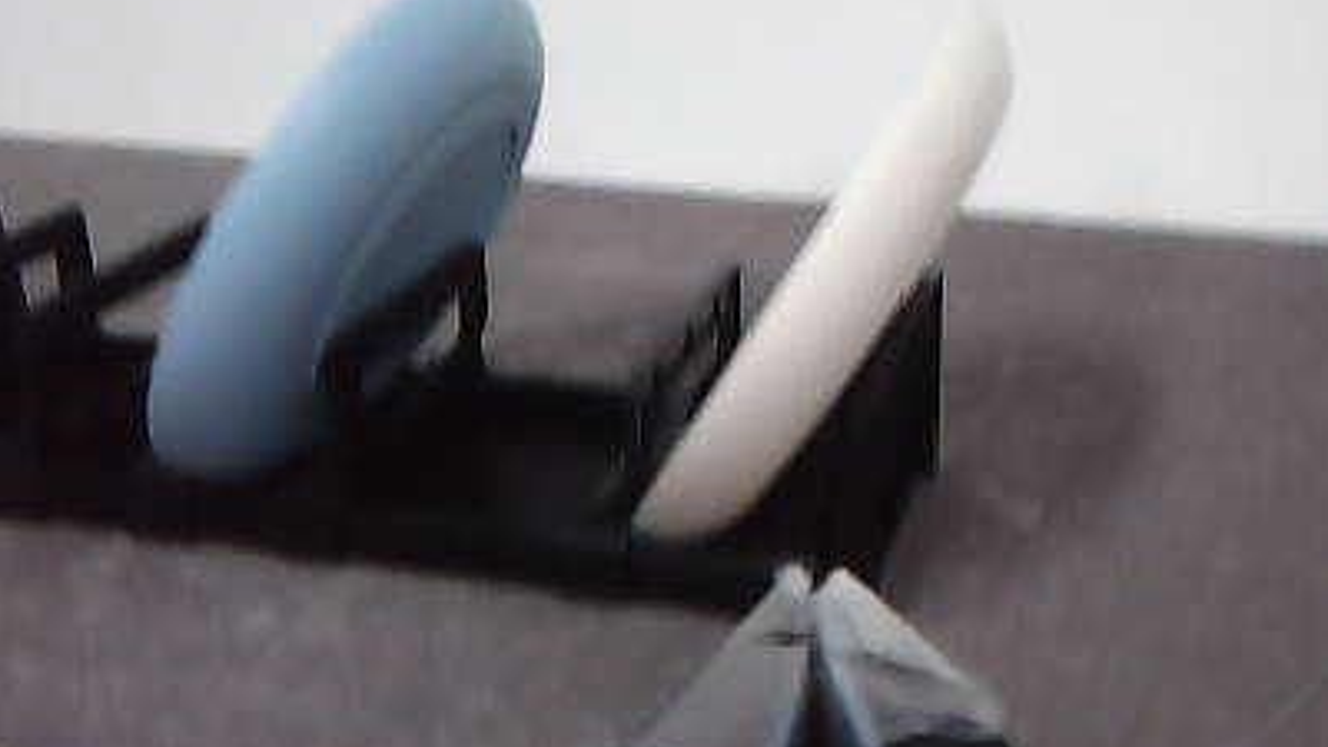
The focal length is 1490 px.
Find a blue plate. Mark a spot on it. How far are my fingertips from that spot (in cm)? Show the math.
Where the fingertips would meet: at (815, 622), depth ≈ 13.4 cm
Blue plate: at (386, 170), depth ≈ 43.1 cm
Forward = object depth - fingertip depth = 43.1 - 13.4 = 29.7 cm
Right of the fingertips ≈ -12.4 cm
Down from the fingertips ≈ -7.3 cm
Distance = √(forward² + right² + down²) = √(29.7² + (-12.4)² + (-7.3)²) = 33.0 cm
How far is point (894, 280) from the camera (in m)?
0.40
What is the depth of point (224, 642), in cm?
45.4
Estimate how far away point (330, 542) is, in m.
0.49
